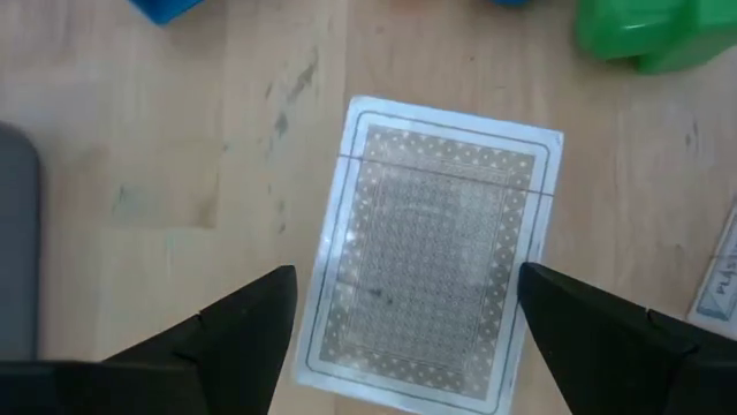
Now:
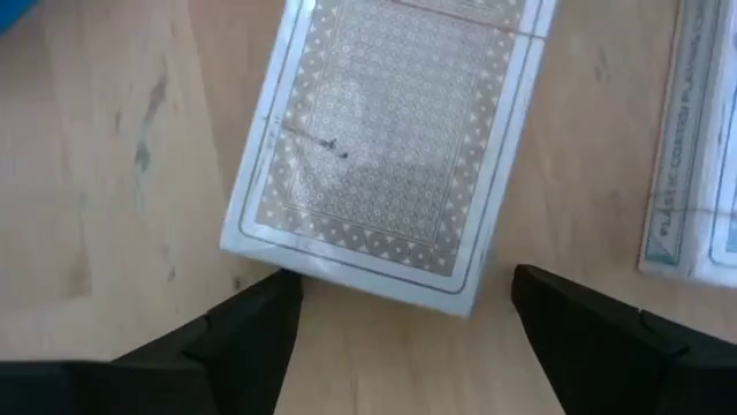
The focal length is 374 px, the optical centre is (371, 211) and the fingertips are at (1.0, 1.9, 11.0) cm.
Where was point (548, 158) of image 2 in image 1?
[627, 200]
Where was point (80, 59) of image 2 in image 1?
[249, 39]
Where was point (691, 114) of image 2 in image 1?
out of view
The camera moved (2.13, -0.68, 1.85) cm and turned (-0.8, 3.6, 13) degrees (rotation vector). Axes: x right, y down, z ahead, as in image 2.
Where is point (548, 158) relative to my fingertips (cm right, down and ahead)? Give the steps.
Same point in image 1: (627, 200)
Lens distortion: small
With the camera's turn undone = (627, 200) rotated by (0.8, -3.6, -13) degrees = (585, 143)
Parallax in x = 585 - 548 = 37 px
Pixels from centre = 585 - 371 = 214 px
Depth = (focal length * move right - pixels from centre * move ahead) / parallax = (374 * 2.13 - 214 * 1.85) / 37 = (796.62 - 395.9) / 37 = 400.72 / 37 = 10.8 cm
Right of the camera = (x - centre x) * depth / focal length = (548 - 371) * 10.8 / 374 = 5.1 cm
Down from the camera = (y - centre y) * depth / focal length = (158 - 211) * 10.8 / 374 = -1.5 cm
Offset = (right, down, depth) - fingertips = (5.1, -1.5, 10.8) - (1.0, 1.9, 11.0) = (4.1, -3.4, -0.2) cm
Between the fingers? no
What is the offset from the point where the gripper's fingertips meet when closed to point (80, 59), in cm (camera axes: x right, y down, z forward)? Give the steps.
Same point in image 1: (249, 39)
Lens distortion: small
With the camera's turn undone = (249, 39) rotated by (0.8, -3.6, -13) degrees = (184, 64)
Parallax in x = 184 - 80 = 104 px
Pixels from centre = 184 - 371 = -187 px
Depth = (focal length * move right - pixels from centre * move ahead) / parallax = (374 * 2.13 - (-187) * 1.85) / 104 = (796.62 - (-345.95)) / 104 = 1142.57 / 104 = 11.0 cm
Right of the camera = (x - centre x) * depth / focal length = (80 - 371) * 11.0 / 374 = -8.6 cm
Down from the camera = (y - centre y) * depth / focal length = (59 - 211) * 11.0 / 374 = -4.5 cm
Offset = (right, down, depth) - fingertips = (-8.6, -4.5, 11.0) - (1.0, 1.9, 11.0) = (-9.6, -6.4, 0.0) cm
Between the fingers? no
